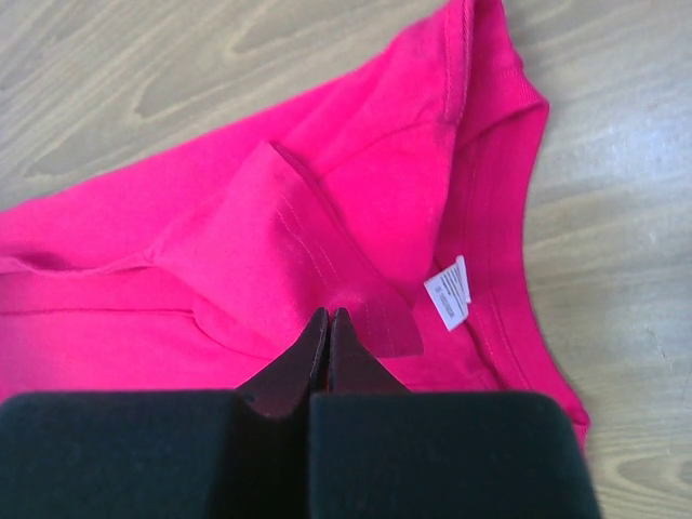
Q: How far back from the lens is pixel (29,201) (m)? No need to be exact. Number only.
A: 0.40
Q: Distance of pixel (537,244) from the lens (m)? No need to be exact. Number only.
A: 0.20
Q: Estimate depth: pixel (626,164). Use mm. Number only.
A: 184
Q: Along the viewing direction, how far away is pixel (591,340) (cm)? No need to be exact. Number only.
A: 20
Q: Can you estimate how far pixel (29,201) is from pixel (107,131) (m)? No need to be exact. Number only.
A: 0.13
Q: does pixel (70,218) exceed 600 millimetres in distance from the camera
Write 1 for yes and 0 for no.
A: 0
